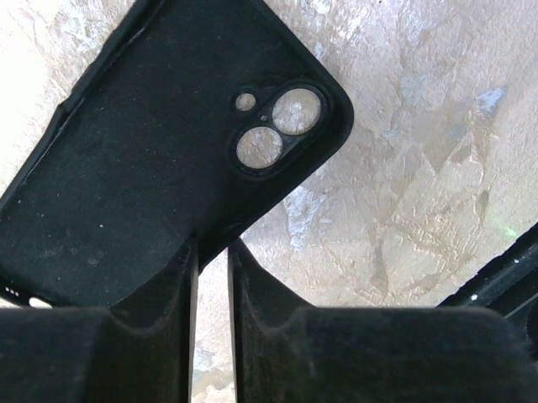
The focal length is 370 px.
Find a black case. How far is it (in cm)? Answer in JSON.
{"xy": [132, 184], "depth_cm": 13.7}
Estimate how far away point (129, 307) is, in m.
0.078
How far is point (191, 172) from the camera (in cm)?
13.5
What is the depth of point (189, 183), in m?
0.138
